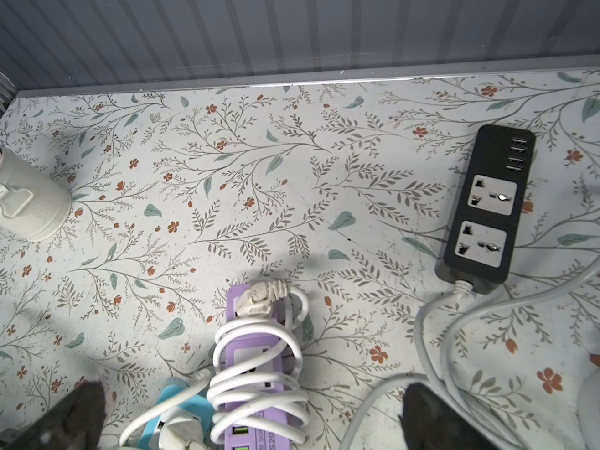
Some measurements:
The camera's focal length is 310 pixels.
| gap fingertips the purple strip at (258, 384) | 0.16 meters |
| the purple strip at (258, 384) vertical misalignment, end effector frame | down 0.12 meters |
